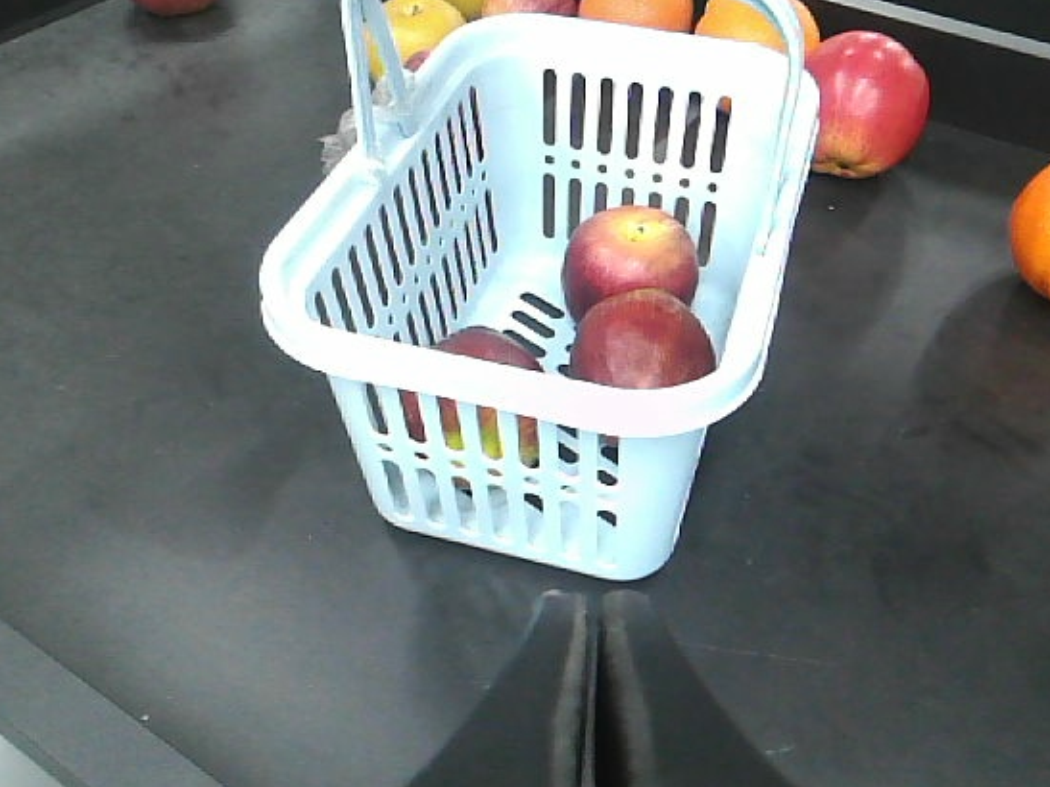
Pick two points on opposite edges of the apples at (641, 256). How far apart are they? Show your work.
Real span ≈ 7.5 cm
Edge pixels: (562, 268), (695, 249)
Span in the image = √((695 - 562)² + (268 - 249)²) = 134 px
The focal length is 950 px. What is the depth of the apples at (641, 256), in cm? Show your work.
Depth = focal length × real span / span in the image = 950 × 7.5 / 134 = 53.2 cm
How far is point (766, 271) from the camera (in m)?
0.385
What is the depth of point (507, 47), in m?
0.515
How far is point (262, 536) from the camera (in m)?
0.463
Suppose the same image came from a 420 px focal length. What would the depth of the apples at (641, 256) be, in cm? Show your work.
Depth = focal length × real span / span in the image = 420 × 7.5 / 134 = 23.5 cm
